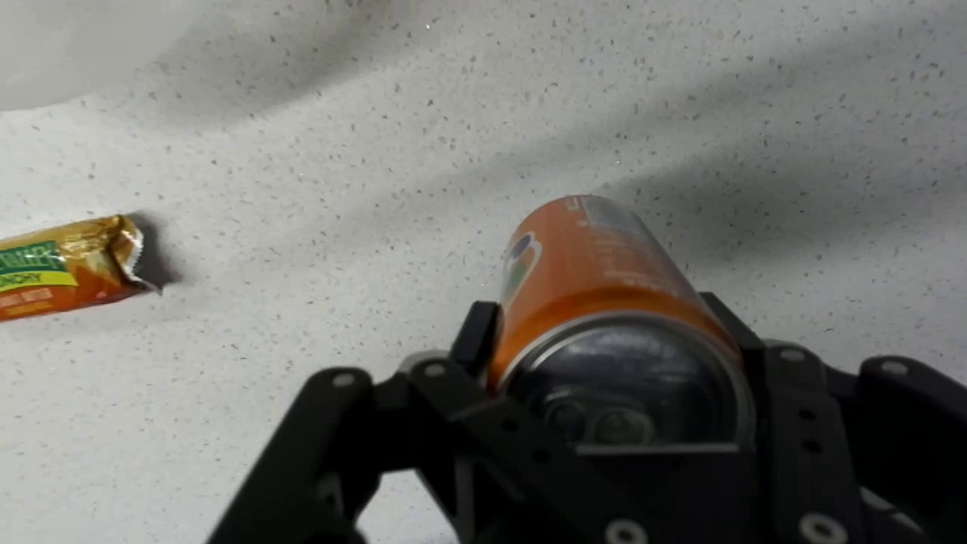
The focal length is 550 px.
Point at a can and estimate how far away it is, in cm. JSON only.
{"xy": [616, 360], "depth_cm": 11.7}
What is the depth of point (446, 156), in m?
0.273
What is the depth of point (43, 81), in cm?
20.0
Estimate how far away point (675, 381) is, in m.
0.119
